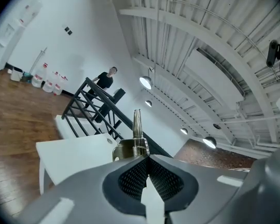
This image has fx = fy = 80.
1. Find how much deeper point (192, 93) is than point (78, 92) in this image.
by 1.26 m
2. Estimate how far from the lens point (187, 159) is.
Maybe 3.91 m.
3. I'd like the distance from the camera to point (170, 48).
I'd estimate 1.77 m.
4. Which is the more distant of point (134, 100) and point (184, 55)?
Point (134, 100).
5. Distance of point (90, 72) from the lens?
Its depth is about 2.31 m.
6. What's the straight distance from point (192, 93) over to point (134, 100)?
That's roughly 4.78 m.
